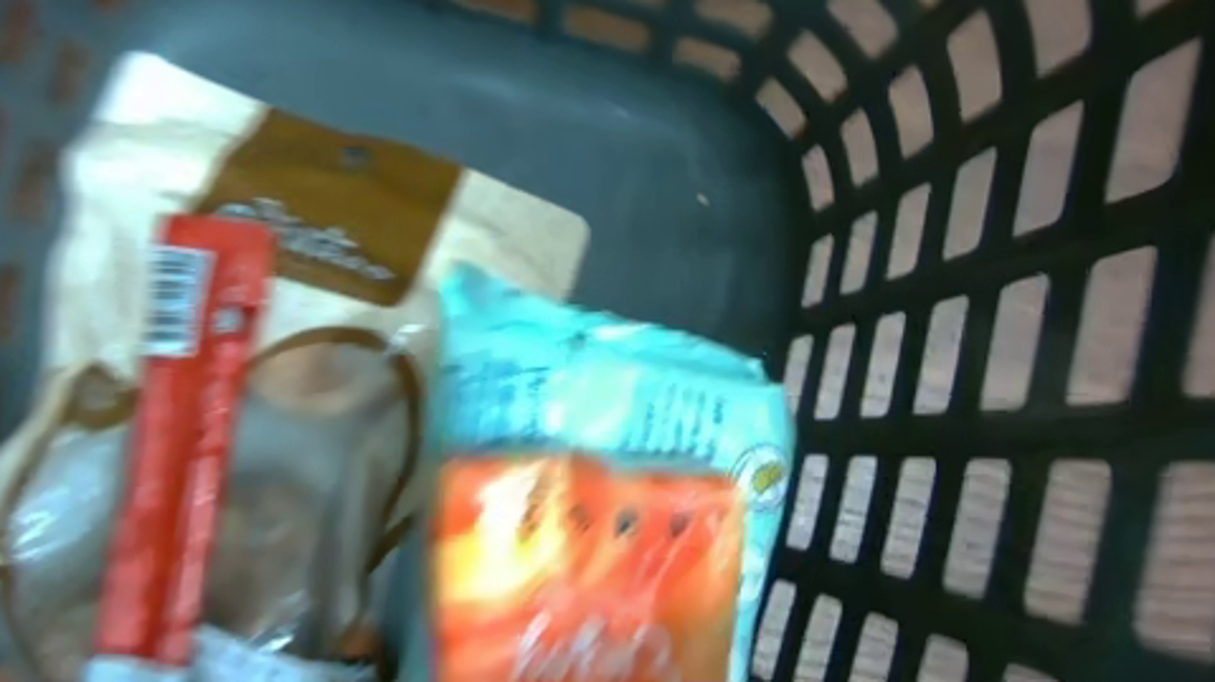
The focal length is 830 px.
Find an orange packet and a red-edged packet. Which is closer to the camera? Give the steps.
Orange packet: at (584, 571), depth ≈ 13.8 cm
Red-edged packet: at (211, 254), depth ≈ 24.0 cm
Compare the depths: 13.8 < 24.0
Answer: orange packet
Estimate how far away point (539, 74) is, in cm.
26.7
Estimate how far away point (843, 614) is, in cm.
19.4
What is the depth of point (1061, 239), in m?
0.150
